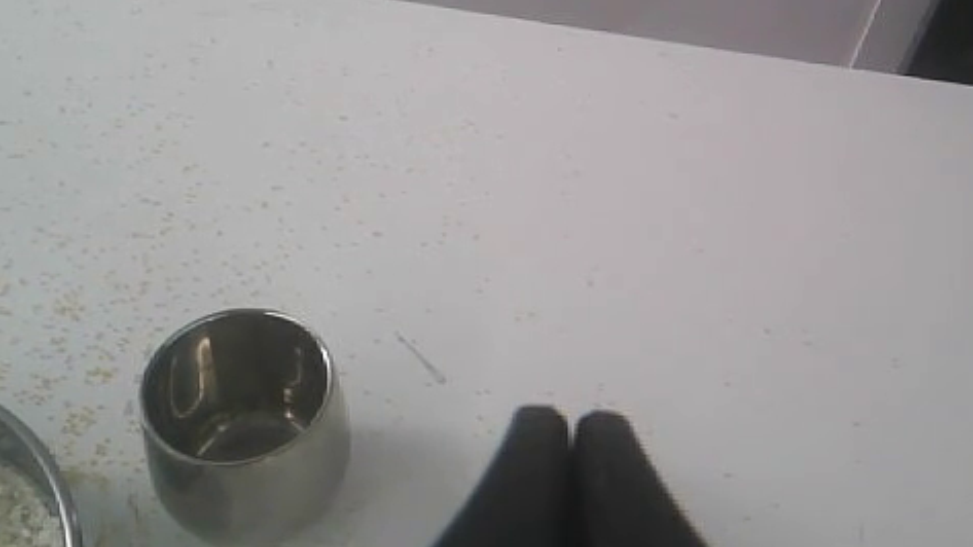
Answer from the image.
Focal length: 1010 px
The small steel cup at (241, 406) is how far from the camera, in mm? 417mm from the camera.
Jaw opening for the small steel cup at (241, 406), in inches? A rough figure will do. I'd put it at 3in.
